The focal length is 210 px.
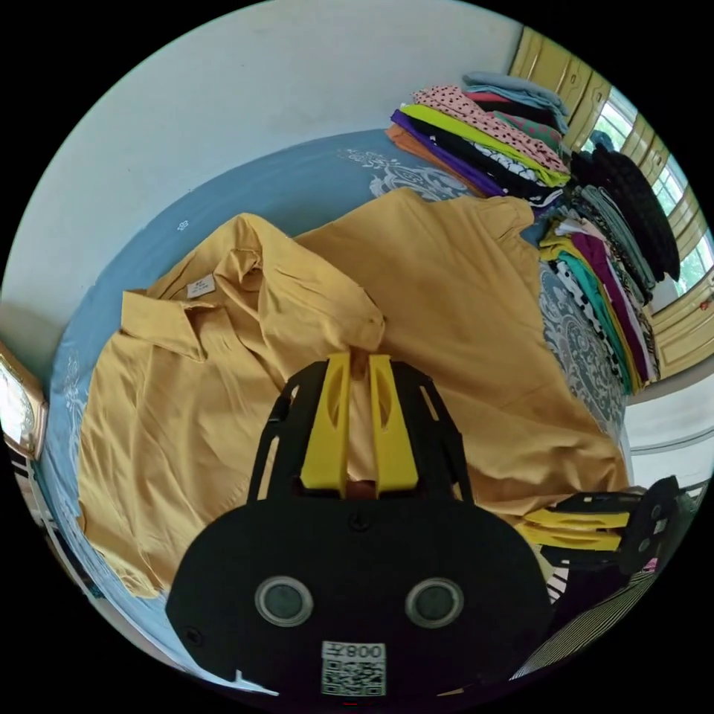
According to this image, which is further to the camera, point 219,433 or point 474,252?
point 474,252

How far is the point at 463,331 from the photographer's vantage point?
0.217 m

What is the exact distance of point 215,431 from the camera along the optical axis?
0.174 m

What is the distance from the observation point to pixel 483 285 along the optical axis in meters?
0.238

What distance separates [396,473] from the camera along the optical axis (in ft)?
0.210

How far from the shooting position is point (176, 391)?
17.8 cm

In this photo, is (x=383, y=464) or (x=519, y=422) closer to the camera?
(x=383, y=464)

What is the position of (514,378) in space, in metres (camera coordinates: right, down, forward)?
(0.181, 0.017, 0.206)

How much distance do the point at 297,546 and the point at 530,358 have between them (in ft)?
0.968

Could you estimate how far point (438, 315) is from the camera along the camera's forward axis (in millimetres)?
219

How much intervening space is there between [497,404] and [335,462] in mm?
211

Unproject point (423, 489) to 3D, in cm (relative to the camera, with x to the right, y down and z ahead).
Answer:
(2.1, 4.1, 6.0)

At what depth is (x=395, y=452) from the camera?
7.1cm

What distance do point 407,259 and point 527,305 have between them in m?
0.183

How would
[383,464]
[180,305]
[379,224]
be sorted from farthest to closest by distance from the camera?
[379,224] > [180,305] > [383,464]

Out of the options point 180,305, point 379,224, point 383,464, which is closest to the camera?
point 383,464

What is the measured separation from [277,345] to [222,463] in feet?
0.429

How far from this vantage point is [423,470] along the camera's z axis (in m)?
0.064

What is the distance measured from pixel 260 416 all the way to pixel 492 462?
0.234 meters

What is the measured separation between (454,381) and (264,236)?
0.247 metres

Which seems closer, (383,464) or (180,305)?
(383,464)

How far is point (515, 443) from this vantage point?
0.574 feet

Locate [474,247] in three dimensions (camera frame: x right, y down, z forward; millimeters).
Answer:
(171, -172, 254)
